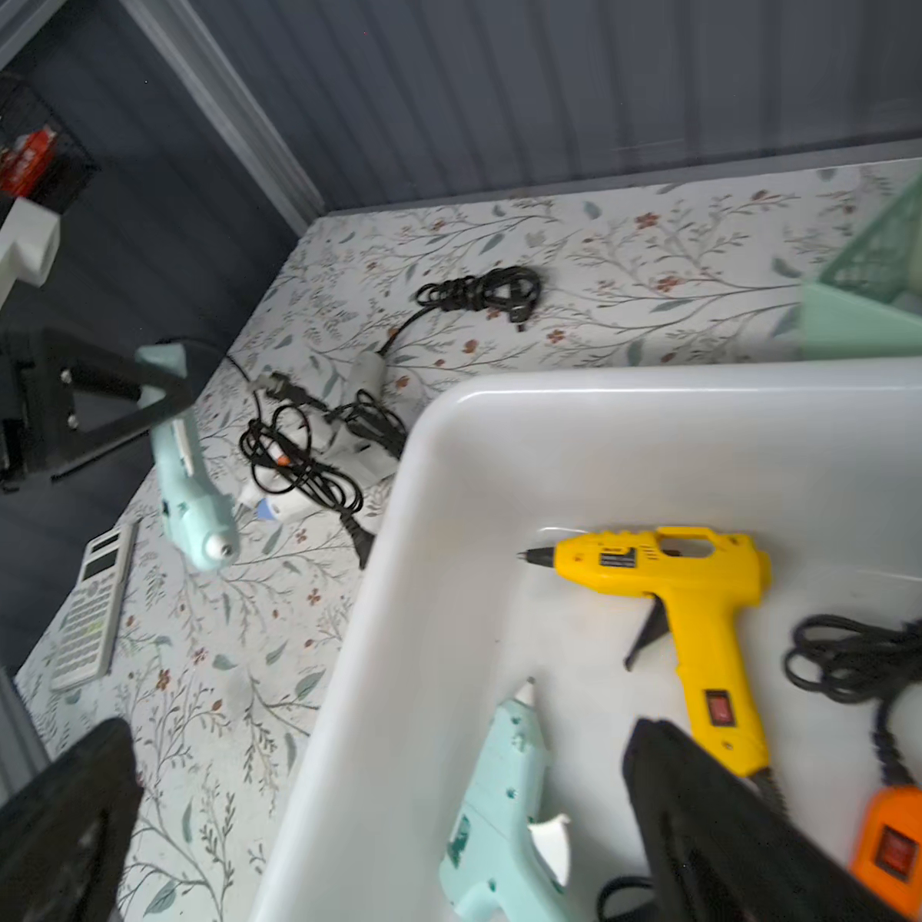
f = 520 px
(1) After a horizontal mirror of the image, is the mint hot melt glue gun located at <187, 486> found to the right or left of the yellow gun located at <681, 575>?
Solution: Right
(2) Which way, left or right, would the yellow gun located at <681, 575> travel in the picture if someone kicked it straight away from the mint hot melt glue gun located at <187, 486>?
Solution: Right
